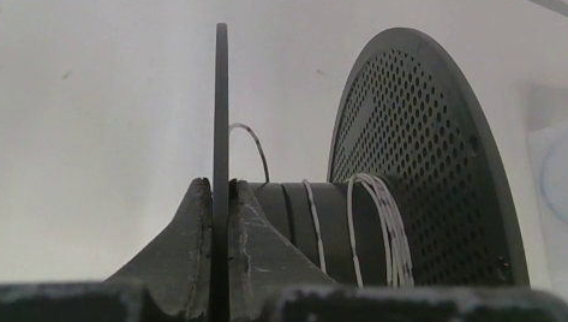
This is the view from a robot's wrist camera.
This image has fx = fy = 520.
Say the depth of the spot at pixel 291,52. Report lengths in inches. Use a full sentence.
Measured from the camera, the spot at pixel 291,52 is 18.5 inches away.

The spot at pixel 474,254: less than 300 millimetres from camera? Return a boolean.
true

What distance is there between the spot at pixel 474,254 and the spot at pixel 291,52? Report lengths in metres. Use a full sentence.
The segment joining the spot at pixel 474,254 and the spot at pixel 291,52 has a length of 0.360 metres.

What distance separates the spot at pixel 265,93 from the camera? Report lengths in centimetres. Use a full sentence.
In this image, the depth of the spot at pixel 265,93 is roughly 44.9 centimetres.

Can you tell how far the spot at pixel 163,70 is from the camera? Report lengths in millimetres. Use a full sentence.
From the lens, the spot at pixel 163,70 is about 416 millimetres away.

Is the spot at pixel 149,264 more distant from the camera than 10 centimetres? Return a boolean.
false

